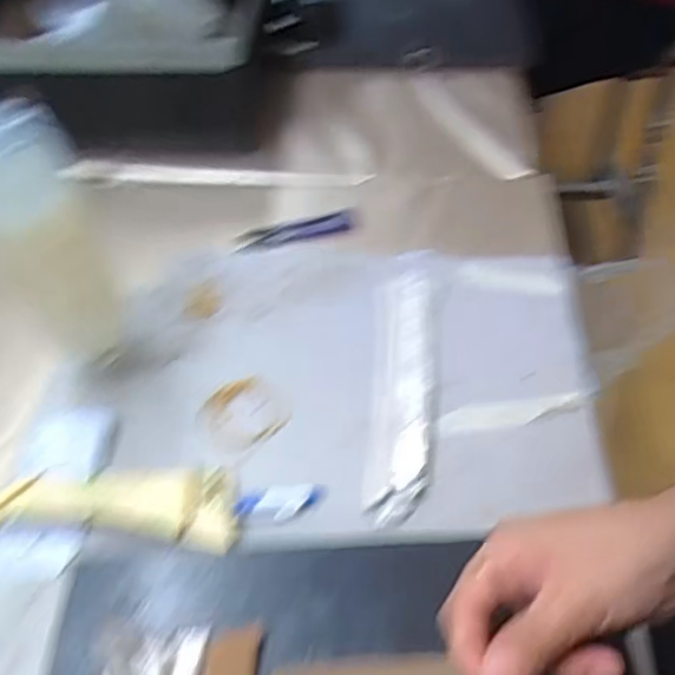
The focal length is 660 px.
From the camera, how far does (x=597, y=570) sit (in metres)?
0.286

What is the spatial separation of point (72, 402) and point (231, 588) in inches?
7.09

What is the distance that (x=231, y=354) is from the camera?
49.0 centimetres

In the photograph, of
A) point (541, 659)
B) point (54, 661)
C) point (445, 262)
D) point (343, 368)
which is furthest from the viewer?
point (445, 262)

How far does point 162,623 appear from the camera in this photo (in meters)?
0.354

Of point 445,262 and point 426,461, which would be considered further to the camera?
point 445,262

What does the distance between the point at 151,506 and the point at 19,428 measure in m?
0.121

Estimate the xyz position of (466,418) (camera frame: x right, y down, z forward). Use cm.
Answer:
(8.8, 5.5, 44.8)

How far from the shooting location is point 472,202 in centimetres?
59.6

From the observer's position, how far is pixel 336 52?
2.491ft

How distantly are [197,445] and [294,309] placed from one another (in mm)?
134

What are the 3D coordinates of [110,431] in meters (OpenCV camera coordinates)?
(-0.154, 0.064, 0.448)

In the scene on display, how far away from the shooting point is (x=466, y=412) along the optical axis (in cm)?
45.2

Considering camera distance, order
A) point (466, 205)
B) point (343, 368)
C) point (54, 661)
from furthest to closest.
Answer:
point (466, 205) > point (343, 368) > point (54, 661)

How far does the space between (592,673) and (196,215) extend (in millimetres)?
485

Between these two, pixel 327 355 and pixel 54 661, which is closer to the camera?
pixel 54 661

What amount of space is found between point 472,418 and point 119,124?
1.395 ft

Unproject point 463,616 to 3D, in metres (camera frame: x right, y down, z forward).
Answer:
(0.055, 0.123, 0.291)

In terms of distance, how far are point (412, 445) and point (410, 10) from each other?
1.873ft

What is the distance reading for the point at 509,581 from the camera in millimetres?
298

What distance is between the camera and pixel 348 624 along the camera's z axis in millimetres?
349

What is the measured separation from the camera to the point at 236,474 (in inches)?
17.04
